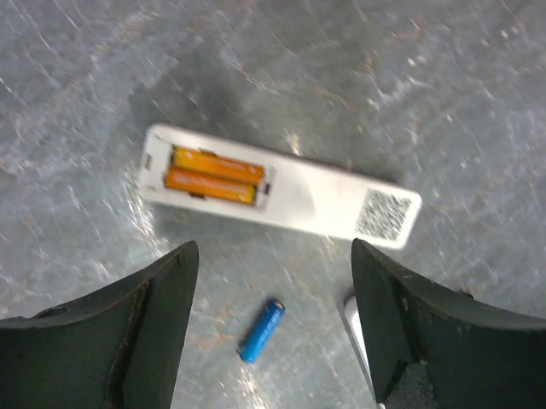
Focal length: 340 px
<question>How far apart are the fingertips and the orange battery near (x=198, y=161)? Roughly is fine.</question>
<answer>5 cm</answer>
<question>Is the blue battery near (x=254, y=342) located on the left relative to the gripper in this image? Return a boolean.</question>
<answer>true</answer>
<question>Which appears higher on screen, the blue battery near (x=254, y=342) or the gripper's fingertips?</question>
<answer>the gripper's fingertips</answer>
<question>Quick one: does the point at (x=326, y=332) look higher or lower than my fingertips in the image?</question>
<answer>lower</answer>
